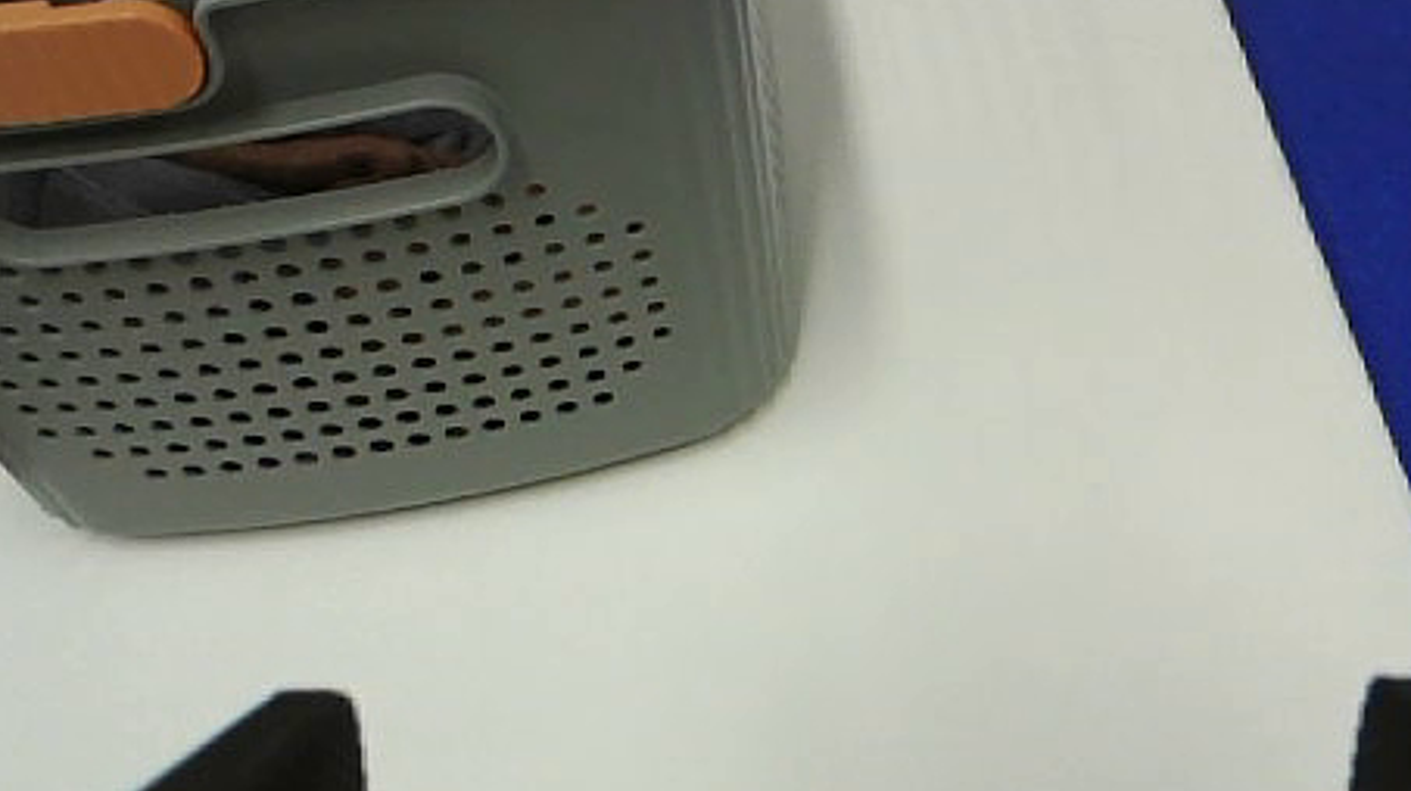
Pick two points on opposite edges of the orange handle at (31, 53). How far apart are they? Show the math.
Real size ≈ 2.5 cm
Opposite edges: (27, 0), (38, 124)
Size in pixels = √((38 − 27)² + (124 − 0)²) = 124 px
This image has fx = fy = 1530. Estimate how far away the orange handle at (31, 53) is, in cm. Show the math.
Distance = focal length × real size ÷ size in pixels = 1530 × 2.5 ÷ 124 = 30.8 cm
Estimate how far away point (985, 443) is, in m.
0.45
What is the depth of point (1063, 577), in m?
0.42
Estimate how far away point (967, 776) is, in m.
0.39
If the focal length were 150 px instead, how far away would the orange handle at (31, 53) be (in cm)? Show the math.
Distance = focal length × real size ÷ size in pixels = 150 × 2.5 ÷ 124 = 3.0 cm
